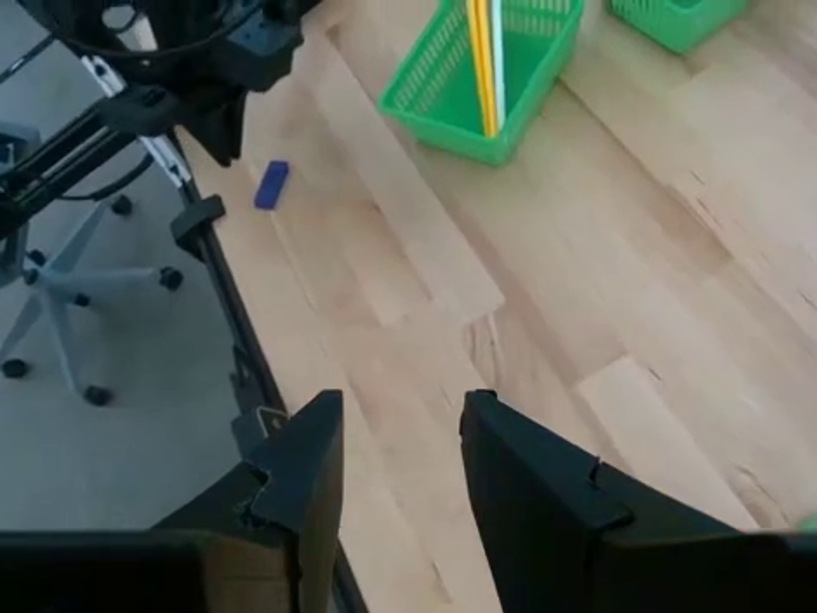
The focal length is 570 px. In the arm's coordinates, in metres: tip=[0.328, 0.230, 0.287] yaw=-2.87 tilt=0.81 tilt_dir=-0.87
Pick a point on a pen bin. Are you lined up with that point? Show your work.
Pen bin: at (431, 96)
Where the gripper would land if it went straight down: (559, 494)
Error right in the picture ≈ -0.066 m
Error up in the picture ≈ 0.337 m
Picture right, in the arm's axes = (cos(yaw), sin(yaw)) = (cos(-2.87), sin(-2.87)) = (-0.963, -0.268)
Picture up, in the arm's axes = (-sin(yaw), cos(yaw)) = (0.268, -0.963)
Move = error right × picture right + error up × picture up = -0.066 × (-0.963, -0.268) + 0.337 × (0.268, -0.963) = (0.154, -0.307) m
New position = tip + move = (0.328, 0.230) + (0.154, -0.307) = (0.482, -0.077) m
Distance to move = √(0.154² + (-0.307)²) = 0.343 m
Lined up (within 0.02 m)? 0.343 ≥ 0.02, so no
